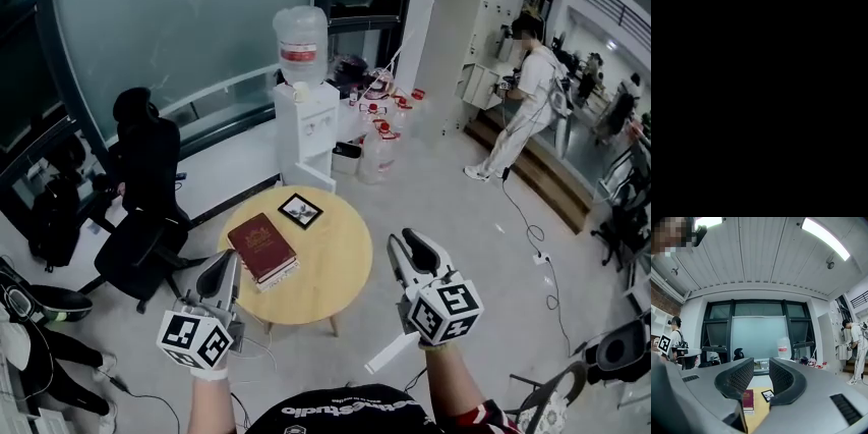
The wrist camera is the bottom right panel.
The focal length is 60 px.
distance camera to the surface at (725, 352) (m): 1.48
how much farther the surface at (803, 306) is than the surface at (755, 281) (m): 0.48
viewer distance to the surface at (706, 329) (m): 1.69
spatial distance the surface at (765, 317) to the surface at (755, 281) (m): 1.08
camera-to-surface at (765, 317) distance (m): 1.84
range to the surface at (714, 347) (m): 1.49
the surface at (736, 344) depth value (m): 1.63
